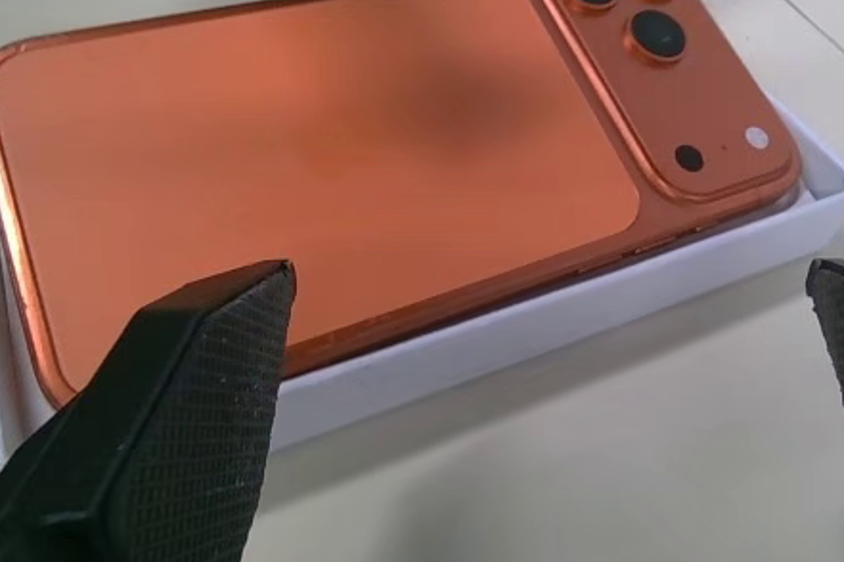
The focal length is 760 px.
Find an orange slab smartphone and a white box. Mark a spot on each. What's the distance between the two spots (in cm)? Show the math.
Orange slab smartphone: pixel (456, 144), depth ~ 15.7 cm
White box: pixel (385, 379), depth ~ 14.0 cm
Offset across the image ~ 4.7 cm
Depth offset = 15.7 - 14.0 = 1.7 cm
Total distance = sqrt(offset across the image**2 + depth offset**2) = sqrt(4.7**2 + 1.7**2) = 5.0 cm
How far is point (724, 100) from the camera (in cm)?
18.2
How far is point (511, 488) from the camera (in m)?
0.143
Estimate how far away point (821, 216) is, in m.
0.181
